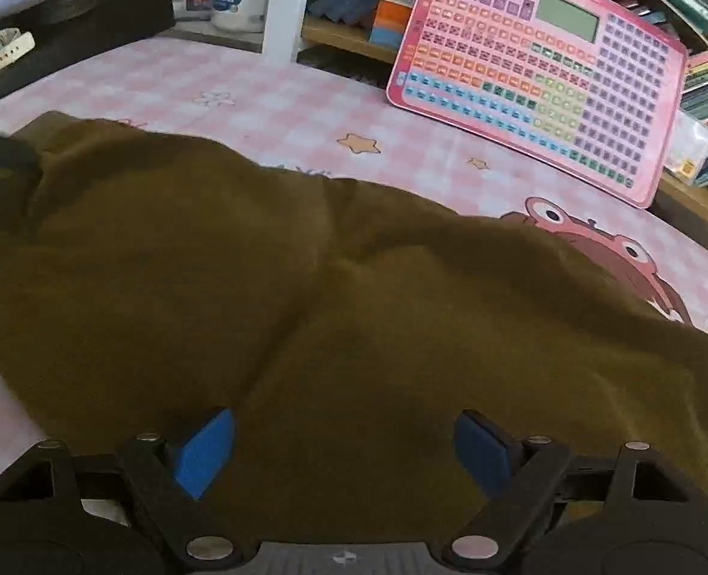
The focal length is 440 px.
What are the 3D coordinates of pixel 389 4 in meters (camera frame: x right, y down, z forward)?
(0.041, -0.314, 0.430)

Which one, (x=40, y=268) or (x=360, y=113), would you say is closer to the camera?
(x=40, y=268)

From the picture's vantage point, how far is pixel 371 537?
129mm

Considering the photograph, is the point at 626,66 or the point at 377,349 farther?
the point at 626,66

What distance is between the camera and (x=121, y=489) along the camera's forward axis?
0.07 m

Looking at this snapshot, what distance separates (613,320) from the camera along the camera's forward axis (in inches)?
8.94

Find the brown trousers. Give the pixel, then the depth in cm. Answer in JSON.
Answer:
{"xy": [332, 294], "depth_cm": 19.7}

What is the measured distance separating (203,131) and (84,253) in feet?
0.60

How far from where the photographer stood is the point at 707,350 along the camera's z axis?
223mm

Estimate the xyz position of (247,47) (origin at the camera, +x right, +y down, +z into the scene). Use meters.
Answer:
(-0.139, -0.322, 0.532)

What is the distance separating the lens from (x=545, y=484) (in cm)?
7.1

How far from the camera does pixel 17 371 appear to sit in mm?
137

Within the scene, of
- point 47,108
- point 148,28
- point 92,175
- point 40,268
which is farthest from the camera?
point 148,28

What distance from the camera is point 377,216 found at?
0.24m

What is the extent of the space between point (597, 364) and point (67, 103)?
457 mm

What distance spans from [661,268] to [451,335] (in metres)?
0.28

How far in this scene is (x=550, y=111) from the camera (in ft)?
1.35

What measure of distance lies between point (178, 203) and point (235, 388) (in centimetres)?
9.6
